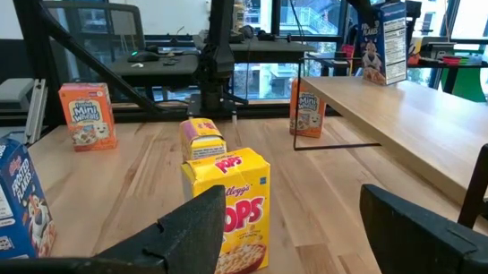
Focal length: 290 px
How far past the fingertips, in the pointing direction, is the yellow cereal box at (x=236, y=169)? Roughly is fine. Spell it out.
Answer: Thirteen centimetres.
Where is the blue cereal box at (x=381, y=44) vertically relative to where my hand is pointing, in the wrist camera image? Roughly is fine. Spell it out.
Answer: Up by five centimetres.
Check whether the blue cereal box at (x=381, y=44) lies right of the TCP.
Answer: Yes.
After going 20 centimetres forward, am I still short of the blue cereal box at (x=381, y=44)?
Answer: Yes.
